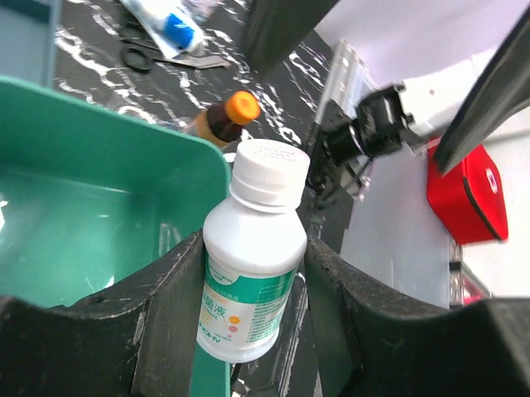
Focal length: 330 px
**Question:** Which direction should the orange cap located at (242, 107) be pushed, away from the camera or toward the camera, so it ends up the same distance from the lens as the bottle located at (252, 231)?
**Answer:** toward the camera

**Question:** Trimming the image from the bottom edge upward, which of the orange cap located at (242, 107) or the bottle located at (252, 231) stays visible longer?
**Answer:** the orange cap

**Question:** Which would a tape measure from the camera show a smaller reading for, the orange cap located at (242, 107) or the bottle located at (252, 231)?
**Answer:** the bottle

